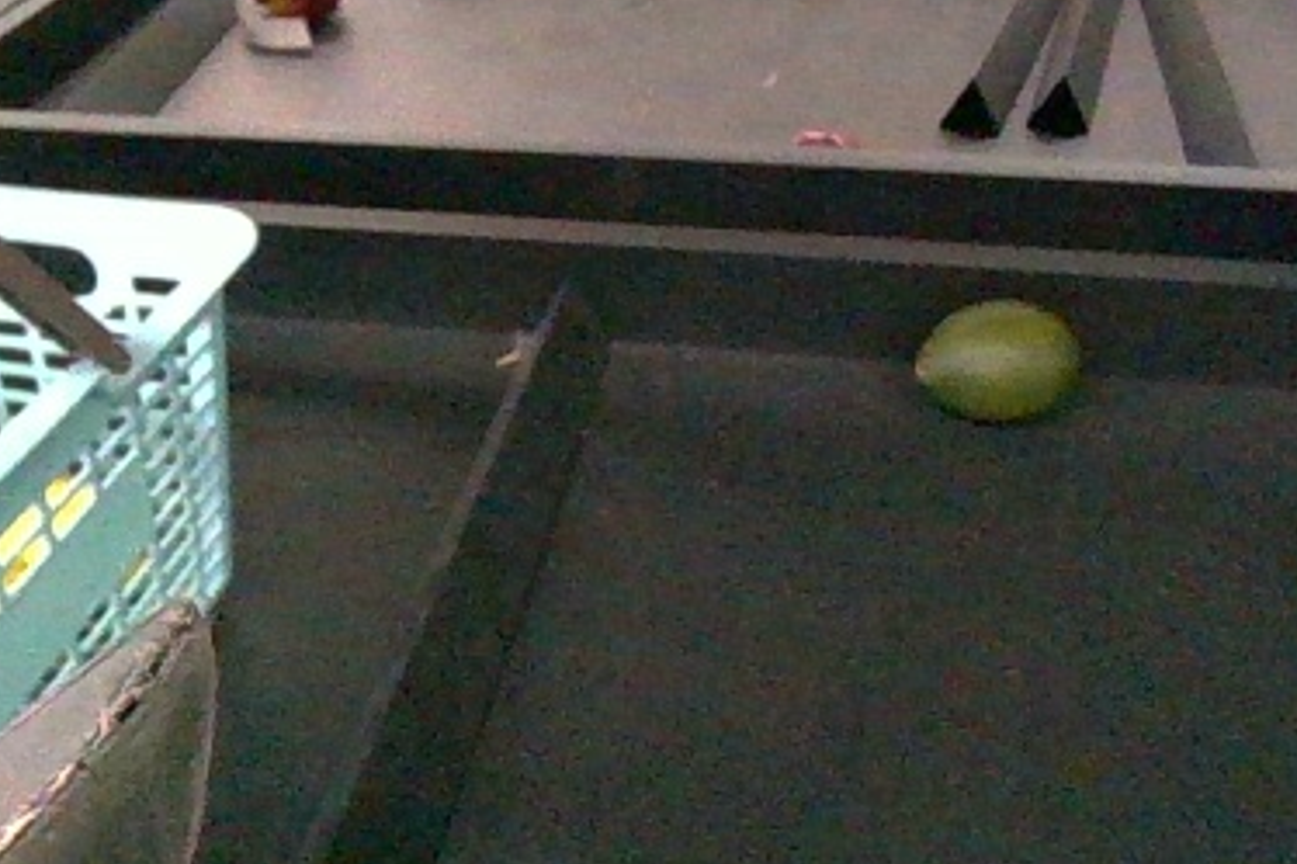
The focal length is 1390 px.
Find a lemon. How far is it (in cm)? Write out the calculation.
Position in the image: (1000, 359)
Opposite edges: (917, 360), (1080, 360)
Span in the image = 1080 - 917 = 163 px
Physical span ~ 9.1 cm
Distance from the camera = focal length * physical span / span in the image = 1390 * 9.1 / 163 = 77.6 cm
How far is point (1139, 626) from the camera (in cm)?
65.1
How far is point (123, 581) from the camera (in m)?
0.567
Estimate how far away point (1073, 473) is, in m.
0.746
